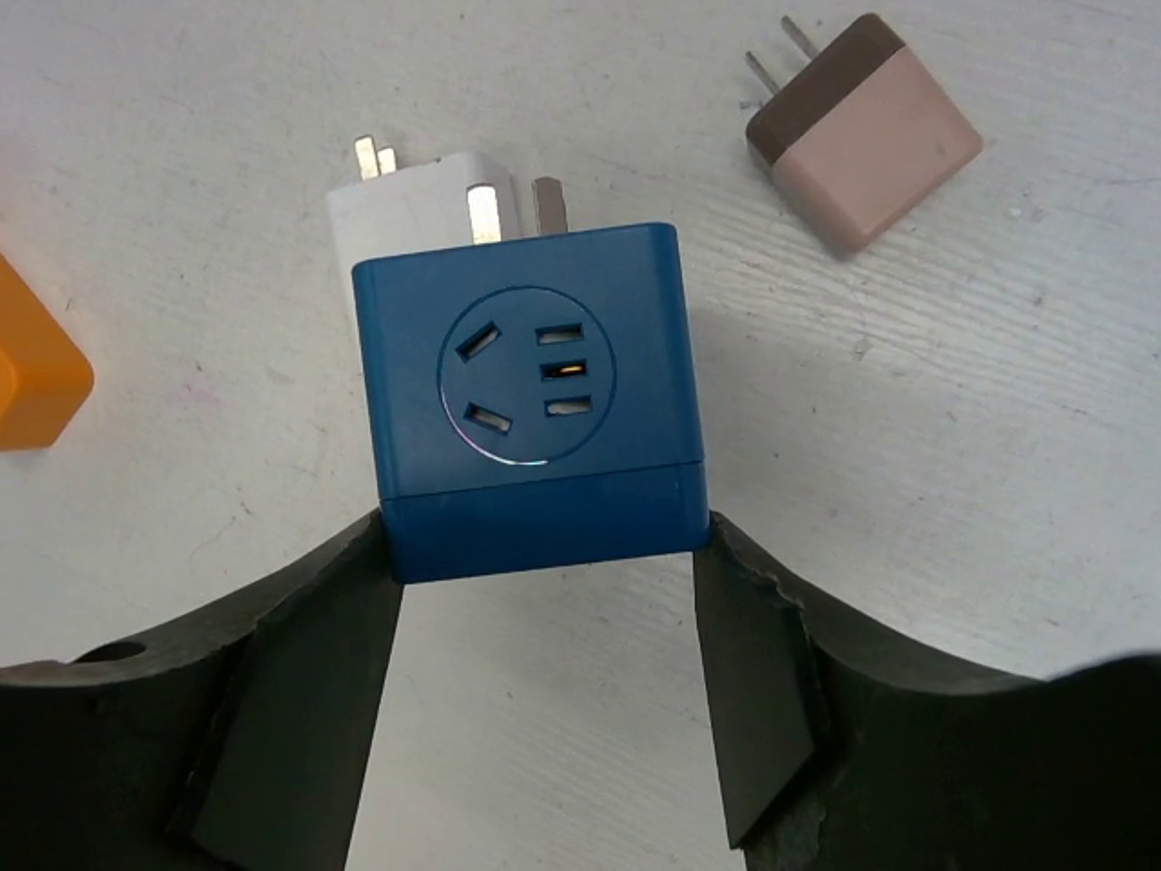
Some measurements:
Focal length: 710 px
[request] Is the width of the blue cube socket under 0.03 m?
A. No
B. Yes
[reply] A
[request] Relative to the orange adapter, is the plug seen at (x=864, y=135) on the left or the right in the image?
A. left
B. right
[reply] B
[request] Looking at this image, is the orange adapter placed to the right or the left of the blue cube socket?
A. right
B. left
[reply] B
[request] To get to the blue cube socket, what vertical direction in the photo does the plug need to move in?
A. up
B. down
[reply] B
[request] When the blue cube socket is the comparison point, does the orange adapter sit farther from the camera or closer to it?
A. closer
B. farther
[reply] B
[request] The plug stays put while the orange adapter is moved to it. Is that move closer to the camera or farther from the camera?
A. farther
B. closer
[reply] B
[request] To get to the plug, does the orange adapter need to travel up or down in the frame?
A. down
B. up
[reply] B
